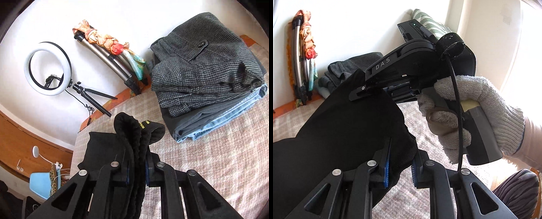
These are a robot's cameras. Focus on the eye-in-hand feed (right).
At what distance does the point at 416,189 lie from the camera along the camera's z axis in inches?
7.18

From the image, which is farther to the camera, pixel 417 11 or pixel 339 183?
pixel 417 11

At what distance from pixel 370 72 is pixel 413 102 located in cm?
31.3

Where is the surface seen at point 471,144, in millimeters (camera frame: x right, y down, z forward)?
(65, 35, 100)

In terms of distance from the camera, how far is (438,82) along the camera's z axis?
0.11m

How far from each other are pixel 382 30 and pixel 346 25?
0.615 feet

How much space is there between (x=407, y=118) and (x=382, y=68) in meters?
0.25

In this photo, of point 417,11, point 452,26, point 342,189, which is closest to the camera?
point 342,189

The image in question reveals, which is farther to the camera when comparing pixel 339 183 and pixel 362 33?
pixel 362 33

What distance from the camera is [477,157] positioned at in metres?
0.10

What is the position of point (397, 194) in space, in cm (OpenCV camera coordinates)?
(-1.6, 15.2, 16.7)

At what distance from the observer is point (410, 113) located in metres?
0.37

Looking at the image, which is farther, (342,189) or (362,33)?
(362,33)

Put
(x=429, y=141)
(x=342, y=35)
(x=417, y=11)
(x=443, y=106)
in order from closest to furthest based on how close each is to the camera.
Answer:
1. (x=443, y=106)
2. (x=429, y=141)
3. (x=342, y=35)
4. (x=417, y=11)

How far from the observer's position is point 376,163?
7.4 centimetres

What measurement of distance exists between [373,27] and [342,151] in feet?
1.70

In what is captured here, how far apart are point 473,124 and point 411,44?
0.10 meters

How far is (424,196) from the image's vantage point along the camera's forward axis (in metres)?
0.17

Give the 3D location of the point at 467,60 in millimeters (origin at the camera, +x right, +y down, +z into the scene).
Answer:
(58, -47, 93)

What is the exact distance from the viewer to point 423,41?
92mm

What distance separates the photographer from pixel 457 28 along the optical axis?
2.629 ft

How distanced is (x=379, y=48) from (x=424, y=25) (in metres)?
0.28

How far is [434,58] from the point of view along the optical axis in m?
0.10
